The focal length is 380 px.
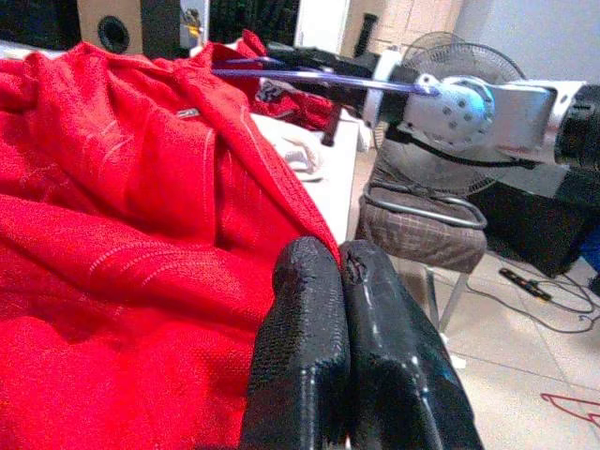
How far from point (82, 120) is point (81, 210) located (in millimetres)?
46

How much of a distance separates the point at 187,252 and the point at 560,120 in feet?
0.979

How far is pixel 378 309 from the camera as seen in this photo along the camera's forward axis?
2.59 inches

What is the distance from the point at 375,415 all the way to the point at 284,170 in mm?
82

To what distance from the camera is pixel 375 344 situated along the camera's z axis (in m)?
0.060

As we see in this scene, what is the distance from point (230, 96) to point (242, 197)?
71mm

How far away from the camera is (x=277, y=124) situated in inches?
22.62

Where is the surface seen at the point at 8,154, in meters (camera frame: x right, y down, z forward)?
(-0.157, -0.039, 0.200)

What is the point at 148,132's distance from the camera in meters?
0.167

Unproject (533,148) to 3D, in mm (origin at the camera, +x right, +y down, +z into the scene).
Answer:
(190, -65, 311)

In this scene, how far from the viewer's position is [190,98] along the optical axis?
7.41 inches

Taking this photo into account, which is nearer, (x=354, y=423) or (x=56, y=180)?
(x=354, y=423)

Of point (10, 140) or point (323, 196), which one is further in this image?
point (323, 196)

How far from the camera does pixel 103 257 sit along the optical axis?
0.140m

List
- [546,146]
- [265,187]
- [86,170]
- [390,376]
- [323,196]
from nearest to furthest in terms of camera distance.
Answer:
[390,376]
[265,187]
[86,170]
[546,146]
[323,196]

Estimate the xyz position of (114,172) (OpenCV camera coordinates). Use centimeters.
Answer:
(-8.4, -2.5, 16.9)

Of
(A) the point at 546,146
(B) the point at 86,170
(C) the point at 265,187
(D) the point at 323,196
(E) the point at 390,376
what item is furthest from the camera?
(D) the point at 323,196

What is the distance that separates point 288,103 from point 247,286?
0.730 metres

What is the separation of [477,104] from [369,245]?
0.890 feet

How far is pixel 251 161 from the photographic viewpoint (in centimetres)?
13.0

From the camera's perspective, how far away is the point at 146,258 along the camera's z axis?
0.136 meters

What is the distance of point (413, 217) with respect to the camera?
3.834 feet
